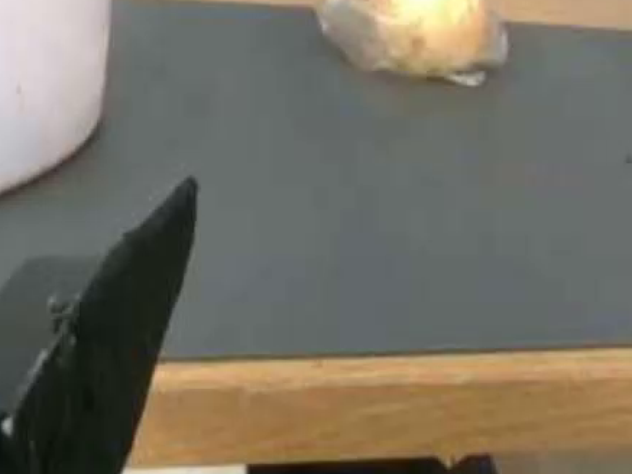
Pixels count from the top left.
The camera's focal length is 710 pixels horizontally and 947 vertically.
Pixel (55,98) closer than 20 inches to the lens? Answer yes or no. Yes
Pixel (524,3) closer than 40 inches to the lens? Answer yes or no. Yes
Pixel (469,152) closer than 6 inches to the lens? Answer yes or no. No
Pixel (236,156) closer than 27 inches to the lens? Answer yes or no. Yes
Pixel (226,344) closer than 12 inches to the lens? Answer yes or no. Yes
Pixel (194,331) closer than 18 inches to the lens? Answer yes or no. Yes
